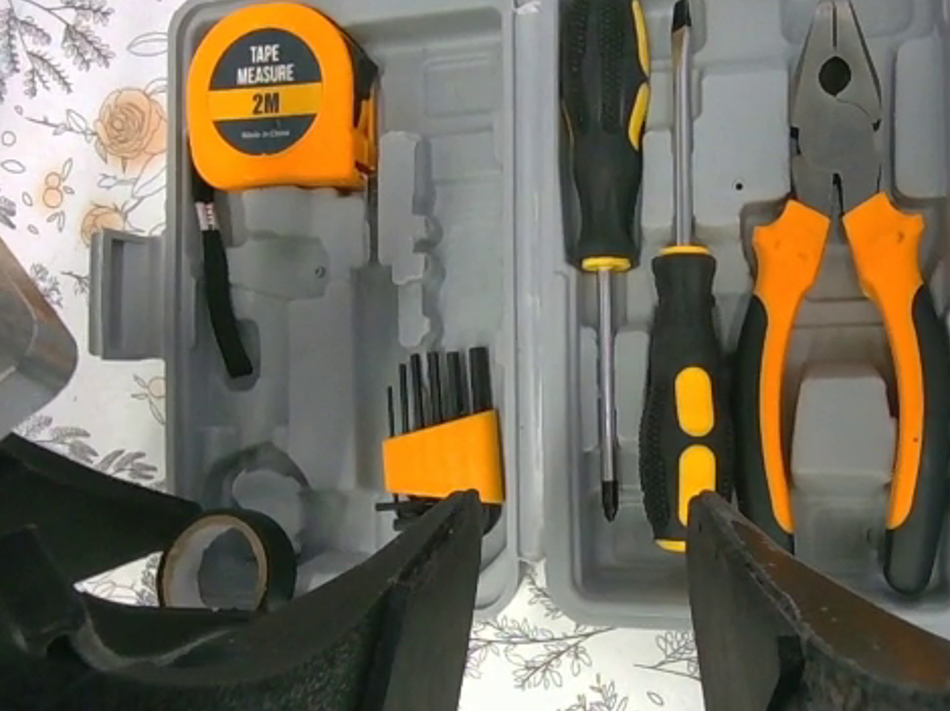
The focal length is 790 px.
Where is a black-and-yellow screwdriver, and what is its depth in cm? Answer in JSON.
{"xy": [603, 31], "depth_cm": 22.2}
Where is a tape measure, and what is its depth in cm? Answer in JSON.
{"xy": [279, 79], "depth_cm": 24.7}
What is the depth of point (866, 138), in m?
0.213
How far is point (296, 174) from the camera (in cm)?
24.9
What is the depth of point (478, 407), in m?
0.249
